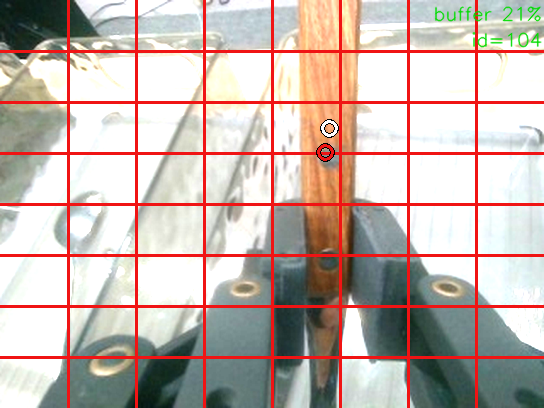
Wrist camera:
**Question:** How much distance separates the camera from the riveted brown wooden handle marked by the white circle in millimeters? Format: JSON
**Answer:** {"value_mm": 80}

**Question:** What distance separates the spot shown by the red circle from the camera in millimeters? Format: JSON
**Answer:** {"value_mm": 82}

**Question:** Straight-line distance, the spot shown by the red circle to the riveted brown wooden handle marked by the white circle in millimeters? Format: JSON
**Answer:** {"value_mm": 5}

